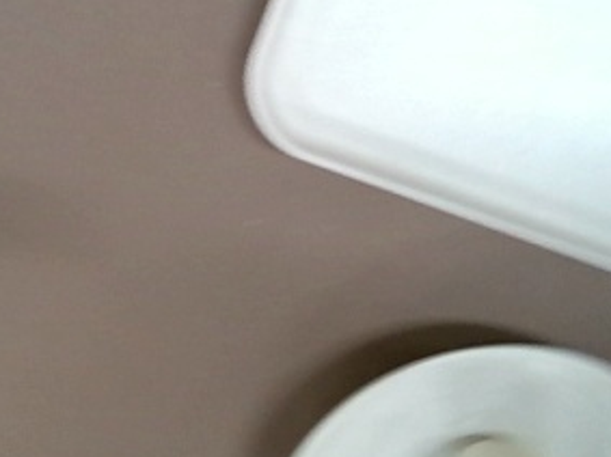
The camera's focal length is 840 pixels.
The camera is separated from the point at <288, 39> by 339 mm.
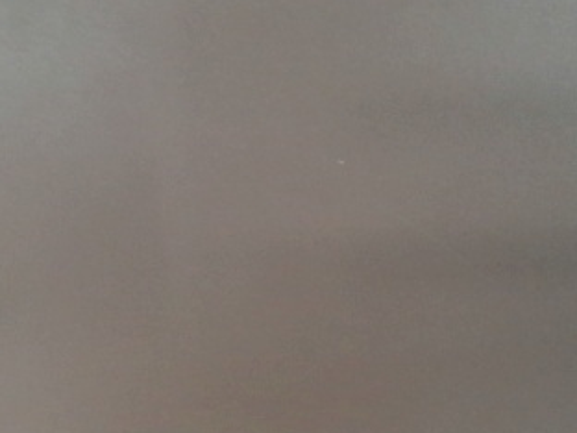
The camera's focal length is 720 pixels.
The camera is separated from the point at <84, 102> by 515 mm.
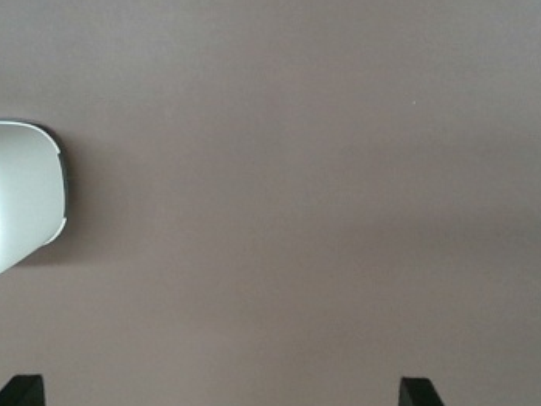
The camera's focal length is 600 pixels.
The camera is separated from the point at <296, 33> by 609 mm.
